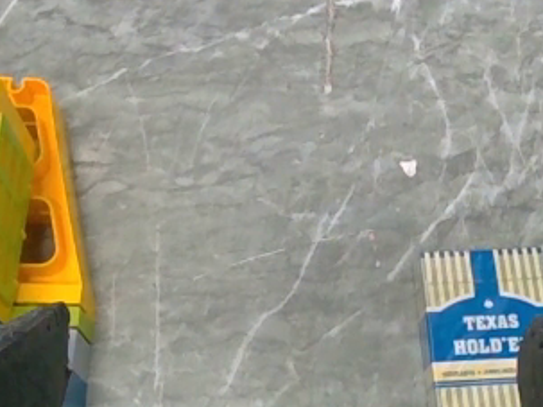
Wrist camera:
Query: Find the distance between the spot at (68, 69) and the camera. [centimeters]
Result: 46.3 cm
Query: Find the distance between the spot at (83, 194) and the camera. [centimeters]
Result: 43.1 cm
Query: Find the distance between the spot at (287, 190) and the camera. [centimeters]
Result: 43.1 cm
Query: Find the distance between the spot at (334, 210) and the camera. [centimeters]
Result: 42.6 cm
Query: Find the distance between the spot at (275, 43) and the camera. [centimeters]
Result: 47.0 cm
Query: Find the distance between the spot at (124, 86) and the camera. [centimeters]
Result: 45.8 cm
